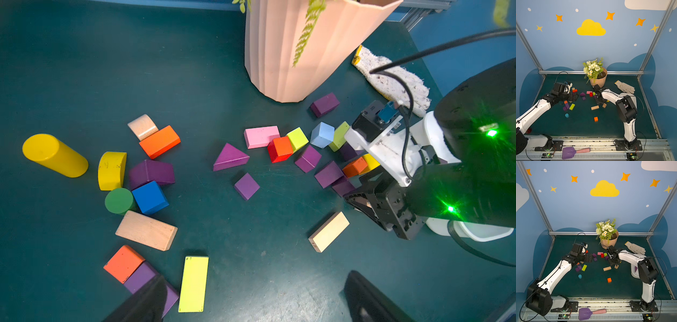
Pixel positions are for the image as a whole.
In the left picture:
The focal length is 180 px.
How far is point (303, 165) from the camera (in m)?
0.316
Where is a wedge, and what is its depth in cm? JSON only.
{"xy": [230, 157], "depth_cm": 26.9}
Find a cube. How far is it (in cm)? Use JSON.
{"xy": [247, 186], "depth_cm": 27.8}
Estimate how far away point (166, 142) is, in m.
0.264
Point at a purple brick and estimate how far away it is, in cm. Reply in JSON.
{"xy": [142, 276], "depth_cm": 21.7}
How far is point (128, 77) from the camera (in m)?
0.287
